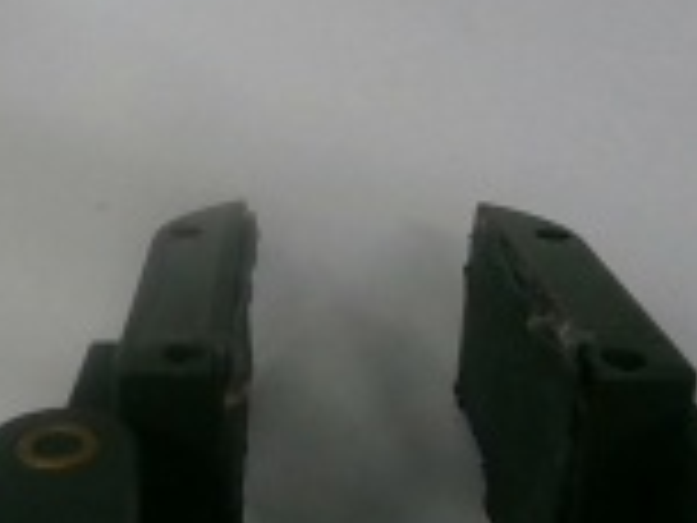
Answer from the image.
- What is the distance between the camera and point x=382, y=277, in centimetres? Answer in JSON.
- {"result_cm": 13.1}
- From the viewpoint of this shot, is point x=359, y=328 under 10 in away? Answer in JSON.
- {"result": true}
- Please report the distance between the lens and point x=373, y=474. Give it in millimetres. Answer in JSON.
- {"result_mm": 118}
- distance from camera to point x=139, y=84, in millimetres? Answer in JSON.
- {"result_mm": 142}
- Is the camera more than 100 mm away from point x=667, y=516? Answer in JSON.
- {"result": false}
